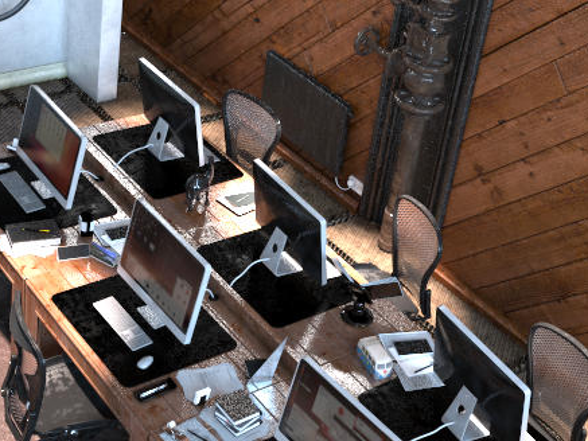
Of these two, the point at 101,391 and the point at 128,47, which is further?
the point at 128,47

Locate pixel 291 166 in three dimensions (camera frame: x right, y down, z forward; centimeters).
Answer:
(-2, -44, 958)

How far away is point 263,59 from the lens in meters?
9.63

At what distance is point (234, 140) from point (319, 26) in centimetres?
120

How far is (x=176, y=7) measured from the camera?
34.3 ft

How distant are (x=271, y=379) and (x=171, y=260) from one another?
2.67 feet

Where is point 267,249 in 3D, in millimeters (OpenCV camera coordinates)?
(-154, 167, 7098)

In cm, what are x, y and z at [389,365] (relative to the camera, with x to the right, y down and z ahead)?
(51, 77, 644)

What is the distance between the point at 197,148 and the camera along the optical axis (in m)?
7.73

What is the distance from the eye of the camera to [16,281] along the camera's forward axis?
692 centimetres

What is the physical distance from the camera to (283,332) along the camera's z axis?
6.67m

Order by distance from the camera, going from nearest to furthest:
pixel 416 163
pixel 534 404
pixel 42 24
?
pixel 534 404 → pixel 416 163 → pixel 42 24

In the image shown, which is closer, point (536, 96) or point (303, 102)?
point (536, 96)

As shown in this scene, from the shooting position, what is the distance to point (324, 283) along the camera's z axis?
6.91 m

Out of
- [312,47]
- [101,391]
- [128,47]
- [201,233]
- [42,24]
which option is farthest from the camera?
[128,47]

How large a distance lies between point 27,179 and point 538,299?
3.37 m

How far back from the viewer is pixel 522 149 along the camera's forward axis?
7591 mm

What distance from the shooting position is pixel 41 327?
22.4ft

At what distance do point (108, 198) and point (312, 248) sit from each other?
150 centimetres

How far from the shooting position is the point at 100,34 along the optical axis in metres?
9.67

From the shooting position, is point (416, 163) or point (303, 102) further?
point (303, 102)

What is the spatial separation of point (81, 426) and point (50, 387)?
0.38 meters

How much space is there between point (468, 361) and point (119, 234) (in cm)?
236
